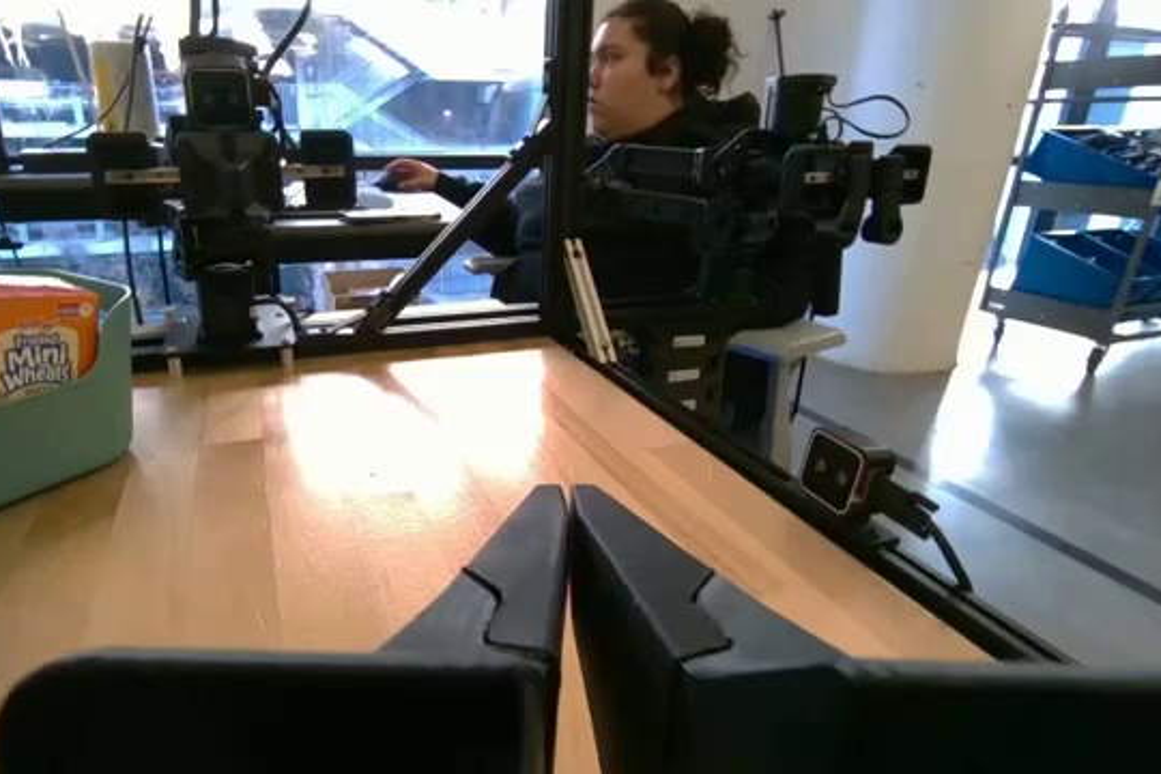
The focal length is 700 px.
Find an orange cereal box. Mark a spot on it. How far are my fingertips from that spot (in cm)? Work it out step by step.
Where the fingertips would meet: pixel (561, 516), depth ≈ 11.0 cm
Orange cereal box: pixel (13, 321), depth ≈ 42.1 cm
Forward = object depth − fingertip depth = 42.1 − 11.0 = 31.1 cm
Right of the fingertips ≈ -30.5 cm
Down from the fingertips ≈ -6.3 cm
Distance = √(forward² + right² + down²) = √(31.1² + (-30.5)² + (-6.3)²) = 44.0 cm
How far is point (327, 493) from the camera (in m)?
0.473
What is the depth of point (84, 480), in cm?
48.0
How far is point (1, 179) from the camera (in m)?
1.062
